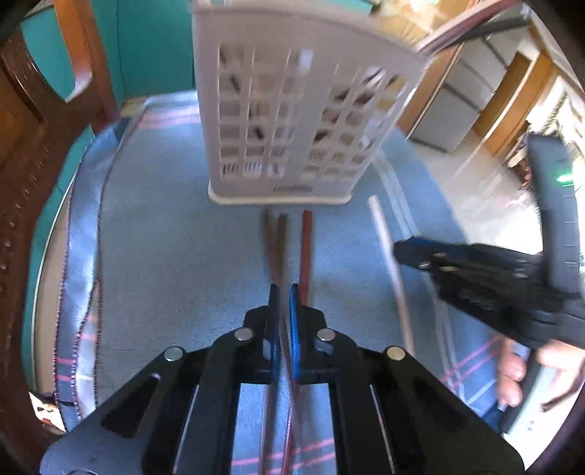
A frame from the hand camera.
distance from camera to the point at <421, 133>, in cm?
115 centimetres from the camera.

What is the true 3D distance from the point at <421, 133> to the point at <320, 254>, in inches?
They're about 59 inches apart.

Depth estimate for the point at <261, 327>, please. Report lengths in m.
The camera is 0.09 metres from the point at <261, 327>.

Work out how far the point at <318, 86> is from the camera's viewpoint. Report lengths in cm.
Looks like 10 centimetres.

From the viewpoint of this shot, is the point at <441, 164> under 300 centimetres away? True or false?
true

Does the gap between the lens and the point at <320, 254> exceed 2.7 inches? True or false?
true

